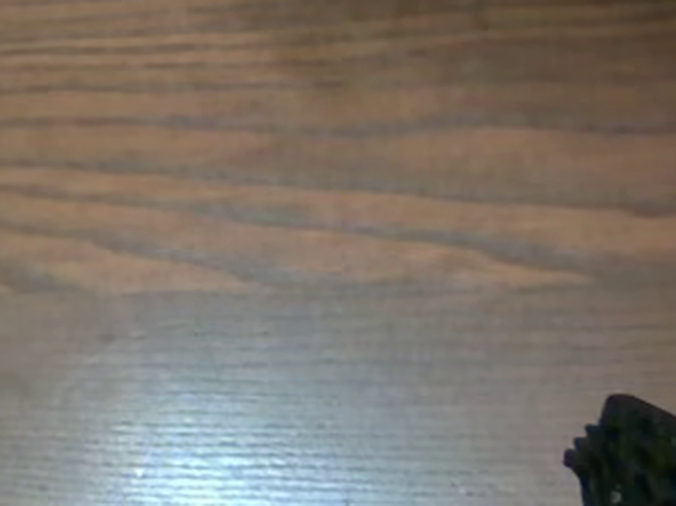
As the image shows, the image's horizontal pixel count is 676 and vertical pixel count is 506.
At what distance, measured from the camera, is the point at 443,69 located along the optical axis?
25.3cm

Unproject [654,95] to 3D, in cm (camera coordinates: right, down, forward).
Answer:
(9.6, -5.0, 25.3)

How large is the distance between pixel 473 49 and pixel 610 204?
0.066 meters

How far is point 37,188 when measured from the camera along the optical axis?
0.844 feet

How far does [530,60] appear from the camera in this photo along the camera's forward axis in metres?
0.253

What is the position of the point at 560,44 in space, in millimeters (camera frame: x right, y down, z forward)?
(69, -67, 253)

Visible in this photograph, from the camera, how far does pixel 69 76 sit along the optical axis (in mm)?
255

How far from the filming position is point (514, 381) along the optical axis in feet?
0.849

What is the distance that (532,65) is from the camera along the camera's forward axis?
25.3cm

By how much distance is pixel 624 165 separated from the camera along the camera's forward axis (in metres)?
0.254

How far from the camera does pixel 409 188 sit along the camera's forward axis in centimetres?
25.6

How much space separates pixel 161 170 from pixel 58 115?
0.044m

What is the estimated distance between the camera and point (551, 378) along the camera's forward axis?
0.259 m

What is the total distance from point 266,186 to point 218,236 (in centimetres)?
2.4

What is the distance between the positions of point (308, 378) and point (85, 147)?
0.372 feet

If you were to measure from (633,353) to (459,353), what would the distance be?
5.2cm

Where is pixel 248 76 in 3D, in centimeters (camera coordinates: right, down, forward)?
(-3.1, -6.1, 25.4)

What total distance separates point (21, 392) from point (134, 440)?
0.151 ft
